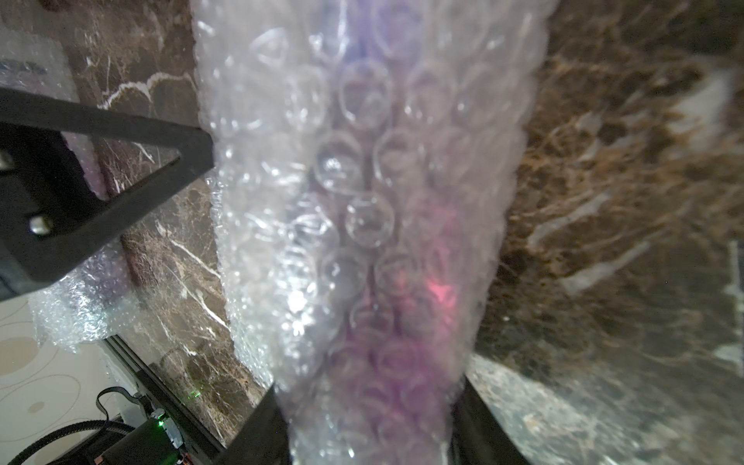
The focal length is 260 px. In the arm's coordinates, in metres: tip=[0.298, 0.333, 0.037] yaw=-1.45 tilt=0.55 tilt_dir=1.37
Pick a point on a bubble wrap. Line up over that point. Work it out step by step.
Bubble wrap: at (86, 305)
Where the gripper would land: (404, 332)
Offset right in the picture ≈ -0.313 m
Offset up in the picture ≈ -0.065 m (measured in the arm's xy plane; from this camera angle, the point appears above the landing spot)
Picture right, in the arm's axes = (cos(yaw), sin(yaw)) = (cos(-1.45), sin(-1.45)) = (0.121, -0.993)
Picture up, in the arm's axes = (-sin(yaw), cos(yaw)) = (0.993, 0.121)
Move = offset right * picture right + offset up * picture up = -0.313 * (0.121, -0.993) + (-0.065) * (0.993, 0.121) = (-0.102, 0.303) m
Target = tip + move = (0.298, 0.333) + (-0.102, 0.303) = (0.196, 0.636) m
Length of the move = sqrt((-0.102)^2 + 0.303^2) = 0.320 m
Already lined up (within 0.02 m)? 0.320 >= 0.02, so no
